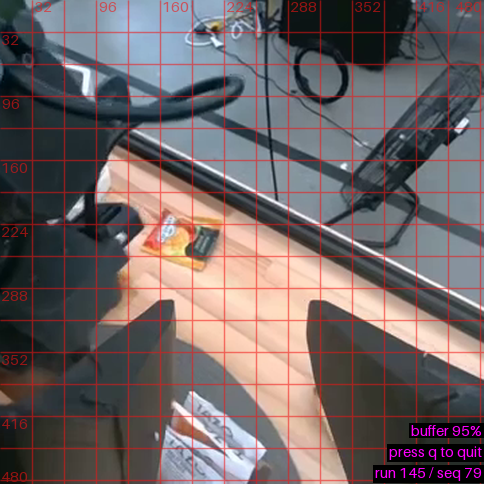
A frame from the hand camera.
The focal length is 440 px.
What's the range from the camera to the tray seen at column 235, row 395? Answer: Roughly 38.7 centimeters
